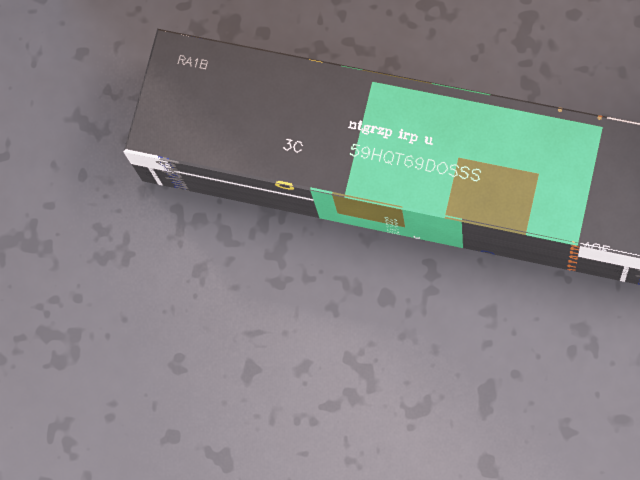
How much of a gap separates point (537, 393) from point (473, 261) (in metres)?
0.049

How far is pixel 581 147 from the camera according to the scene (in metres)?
0.584

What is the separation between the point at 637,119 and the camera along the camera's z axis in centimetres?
62.1

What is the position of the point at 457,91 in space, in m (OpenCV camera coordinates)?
(0.044, -0.048, 0.592)

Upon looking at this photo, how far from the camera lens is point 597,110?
0.623 m

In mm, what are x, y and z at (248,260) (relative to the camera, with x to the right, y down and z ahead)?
(-24, 7, 621)

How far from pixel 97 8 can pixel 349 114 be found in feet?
0.368

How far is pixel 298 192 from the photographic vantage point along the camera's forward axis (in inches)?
23.42

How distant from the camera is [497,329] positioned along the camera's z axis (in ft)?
1.992

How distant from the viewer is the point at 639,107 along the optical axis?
0.622 m

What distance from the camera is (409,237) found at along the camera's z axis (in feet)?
2.027

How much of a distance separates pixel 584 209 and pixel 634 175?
1.9cm

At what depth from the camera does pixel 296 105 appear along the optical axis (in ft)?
1.954

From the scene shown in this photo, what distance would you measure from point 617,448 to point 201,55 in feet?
0.612

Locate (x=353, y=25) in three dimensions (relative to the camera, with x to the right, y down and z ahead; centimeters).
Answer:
(1.2, -7.5, 63.9)

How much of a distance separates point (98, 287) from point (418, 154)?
121 mm

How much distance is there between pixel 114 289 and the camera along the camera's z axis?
0.622 m

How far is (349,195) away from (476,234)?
43mm
